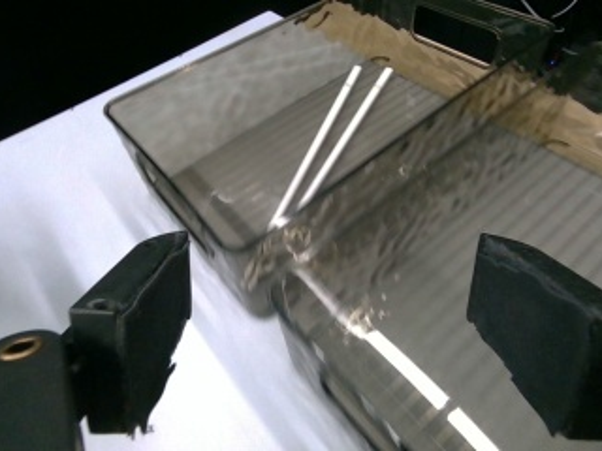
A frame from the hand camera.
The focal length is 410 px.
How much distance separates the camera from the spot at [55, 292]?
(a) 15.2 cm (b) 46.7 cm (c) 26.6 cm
c
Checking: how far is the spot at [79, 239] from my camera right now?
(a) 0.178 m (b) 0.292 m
b
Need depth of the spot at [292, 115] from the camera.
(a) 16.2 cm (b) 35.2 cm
b
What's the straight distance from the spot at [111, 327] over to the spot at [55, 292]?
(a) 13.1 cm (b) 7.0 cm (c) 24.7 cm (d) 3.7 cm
c
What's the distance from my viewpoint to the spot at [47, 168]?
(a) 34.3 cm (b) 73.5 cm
a
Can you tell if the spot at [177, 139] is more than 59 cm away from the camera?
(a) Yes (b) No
b
